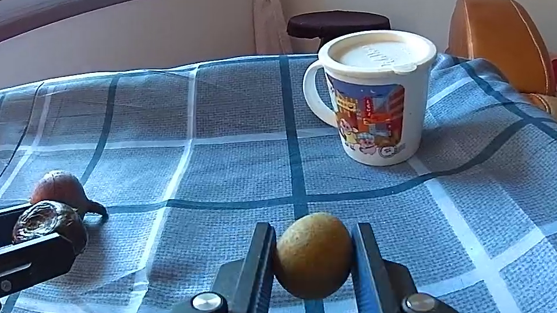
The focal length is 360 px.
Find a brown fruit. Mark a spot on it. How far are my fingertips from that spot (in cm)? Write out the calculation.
Where the fingertips would meet: at (312, 239), depth ≈ 12.9 cm
Brown fruit: at (313, 259), depth ≈ 10.4 cm
Forward = object depth − fingertip depth = 10.4 − 12.9 = -2.5 cm
Right of the fingertips ≈ 0.0 cm
Down from the fingertips ≈ -0.1 cm
Distance = √(forward² + right² + down²) = √((-2.5)² + 0.0² + (-0.1)²) = 2.5 cm
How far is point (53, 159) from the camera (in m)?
0.326
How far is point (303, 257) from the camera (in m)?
0.104
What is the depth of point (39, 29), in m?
1.050
